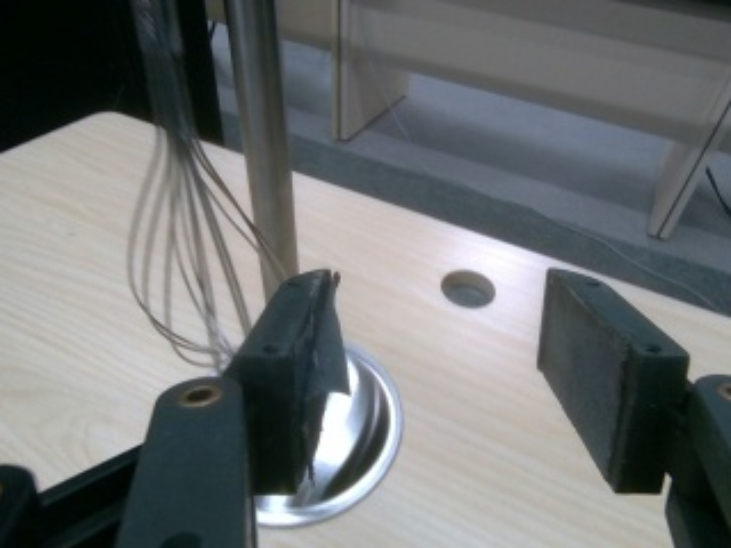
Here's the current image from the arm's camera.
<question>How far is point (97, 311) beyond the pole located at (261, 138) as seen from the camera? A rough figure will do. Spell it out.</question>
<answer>twenty-one centimetres</answer>
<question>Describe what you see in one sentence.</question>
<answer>My open black gripper is above a light wood-grain tabletop with a shiny round metal dish, an upright metal pole, a bundle of thin hanging wires and a round hole in the surface.</answer>
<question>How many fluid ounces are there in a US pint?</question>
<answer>There are 16 US fluid ounces in a US pint.</answer>
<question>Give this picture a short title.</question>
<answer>Open gripper over a wooden table</answer>
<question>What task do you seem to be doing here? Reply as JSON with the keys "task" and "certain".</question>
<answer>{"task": "unclear; the open gripper is near a shiny round metal dish on a table", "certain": false}</answer>
